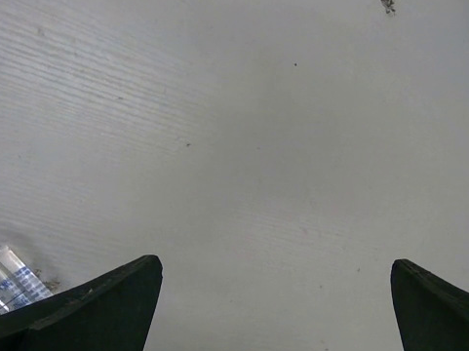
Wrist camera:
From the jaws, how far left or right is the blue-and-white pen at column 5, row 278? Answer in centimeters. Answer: left by 15.6 centimeters
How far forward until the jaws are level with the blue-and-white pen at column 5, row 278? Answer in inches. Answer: 1.1 inches
